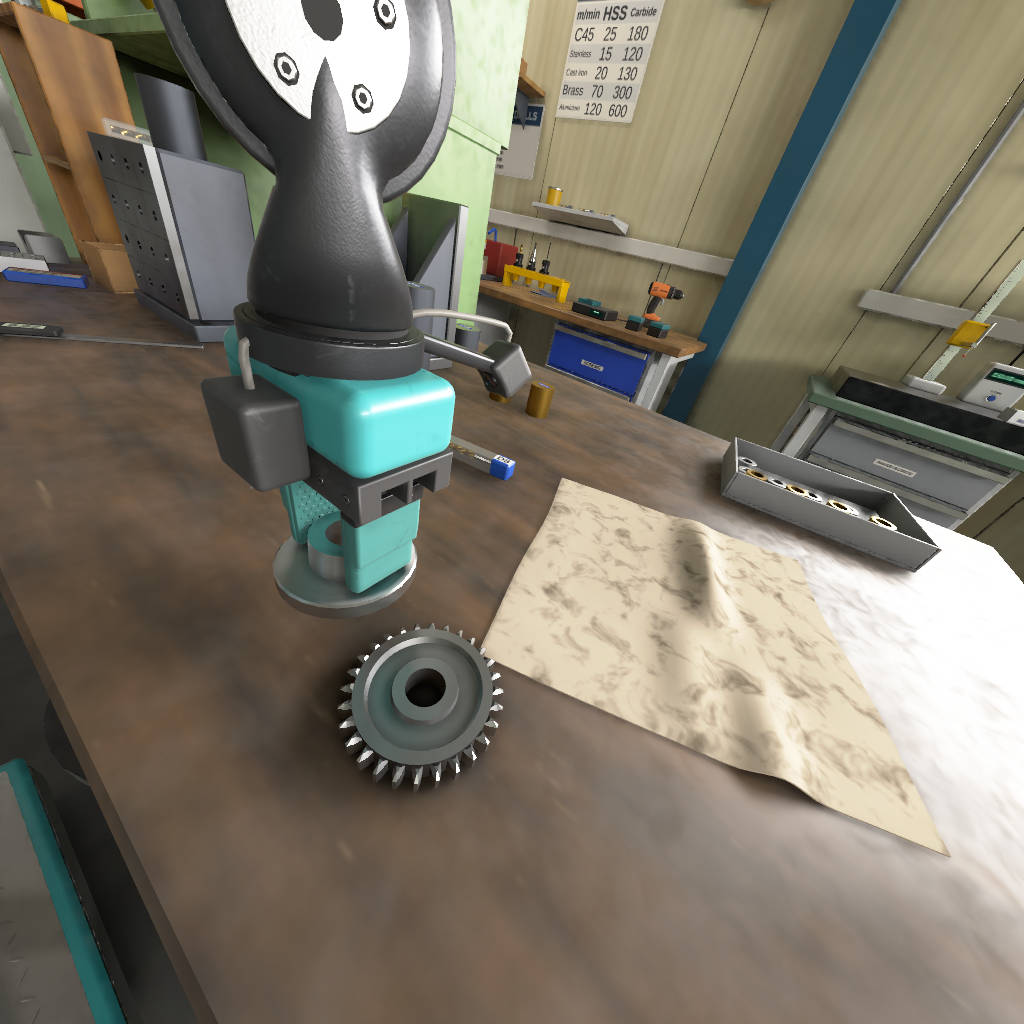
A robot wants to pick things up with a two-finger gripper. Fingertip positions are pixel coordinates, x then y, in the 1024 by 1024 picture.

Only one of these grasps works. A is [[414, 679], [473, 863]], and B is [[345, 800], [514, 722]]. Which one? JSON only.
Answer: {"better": "B", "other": "finger_hits_object"}

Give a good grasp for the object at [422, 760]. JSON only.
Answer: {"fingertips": [[334, 762], [426, 624]]}

